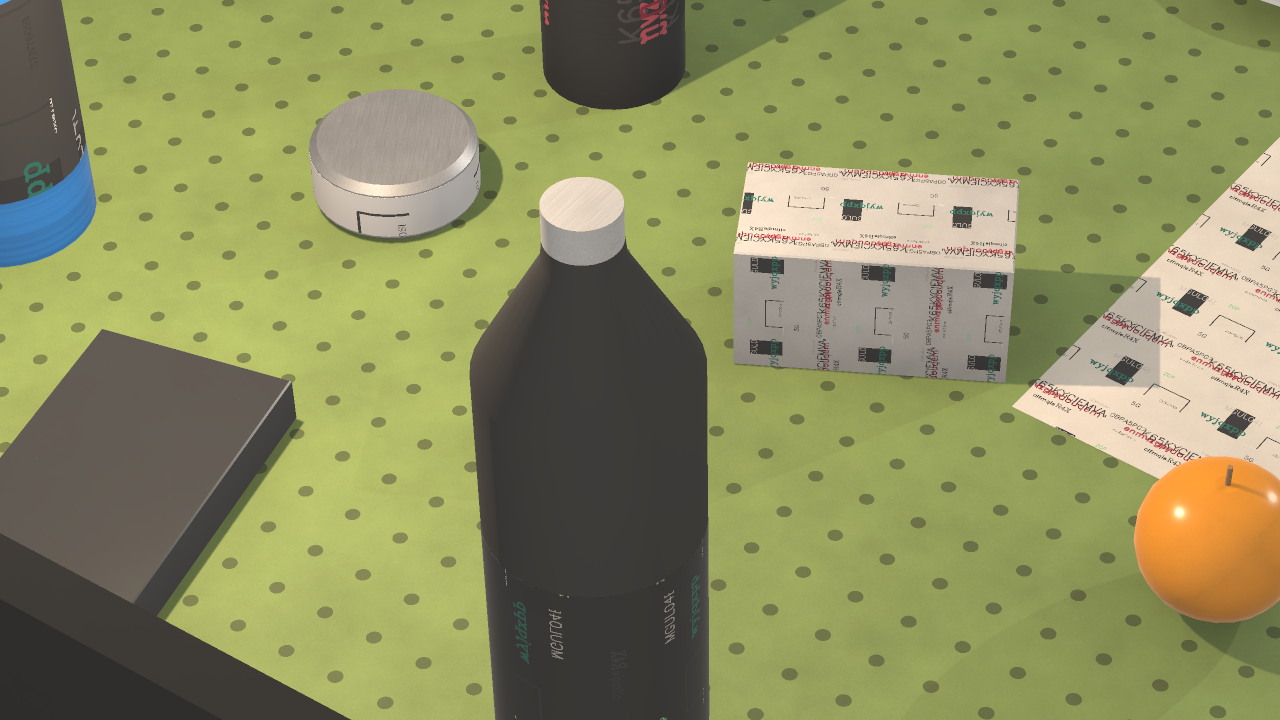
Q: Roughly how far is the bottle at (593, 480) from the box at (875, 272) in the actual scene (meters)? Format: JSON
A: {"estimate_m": 0.35}
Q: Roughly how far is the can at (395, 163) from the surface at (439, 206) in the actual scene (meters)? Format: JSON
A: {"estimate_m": 0.03}
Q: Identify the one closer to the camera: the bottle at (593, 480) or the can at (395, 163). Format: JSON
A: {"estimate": "bottle"}
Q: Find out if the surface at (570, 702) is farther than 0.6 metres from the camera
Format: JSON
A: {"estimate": true}
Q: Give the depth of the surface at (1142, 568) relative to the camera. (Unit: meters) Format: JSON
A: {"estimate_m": 1.37}
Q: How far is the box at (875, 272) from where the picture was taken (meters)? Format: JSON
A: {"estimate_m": 1.46}
